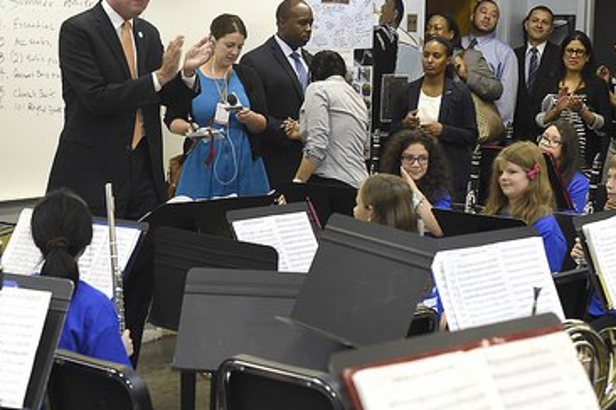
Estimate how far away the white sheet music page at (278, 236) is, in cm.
446.1
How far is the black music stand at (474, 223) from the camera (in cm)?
471.9
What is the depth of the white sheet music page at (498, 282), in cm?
364.5
